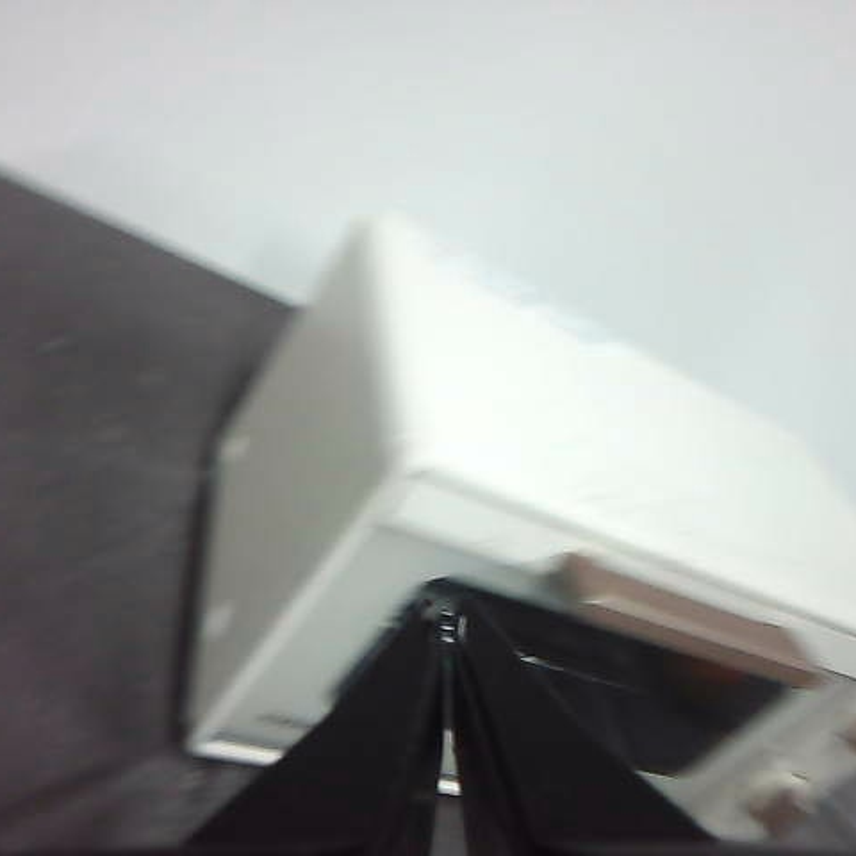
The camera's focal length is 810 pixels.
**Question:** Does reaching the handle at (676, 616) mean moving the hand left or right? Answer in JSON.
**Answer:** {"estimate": "right"}

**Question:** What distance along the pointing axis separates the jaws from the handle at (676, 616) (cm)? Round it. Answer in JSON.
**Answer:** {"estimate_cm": 16}

